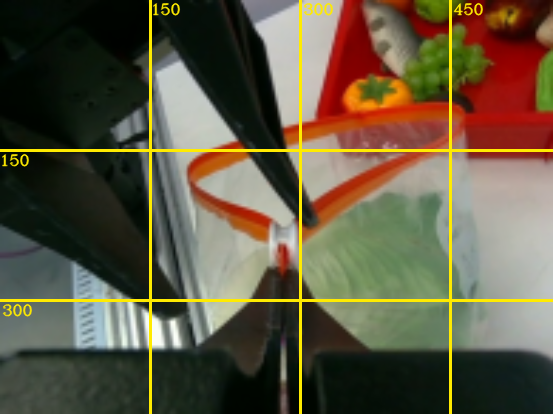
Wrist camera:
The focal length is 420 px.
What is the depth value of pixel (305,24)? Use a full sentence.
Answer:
The camera is separated from pixel (305,24) by 0.682 m.
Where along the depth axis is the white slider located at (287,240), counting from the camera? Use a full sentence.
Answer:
The depth of the white slider located at (287,240) is 0.146 m.
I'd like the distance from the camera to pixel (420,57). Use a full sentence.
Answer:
The estimated depth of pixel (420,57) from the camera is 0.497 m.
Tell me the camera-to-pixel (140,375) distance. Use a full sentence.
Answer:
Pixel (140,375) appears at a camera distance of 0.033 m.
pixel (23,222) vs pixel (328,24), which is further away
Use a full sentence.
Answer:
Comparing pixel (328,24) and pixel (23,222), the more distant object is pixel (328,24).
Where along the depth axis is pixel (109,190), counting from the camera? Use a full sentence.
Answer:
The camera is separated from pixel (109,190) by 0.164 m.
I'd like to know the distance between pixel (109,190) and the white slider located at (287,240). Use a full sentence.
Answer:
The estimated distance from the white slider located at (287,240) to pixel (109,190) is 0.073 m.
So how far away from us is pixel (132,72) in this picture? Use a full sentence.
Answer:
Pixel (132,72) appears at a camera distance of 0.154 m.
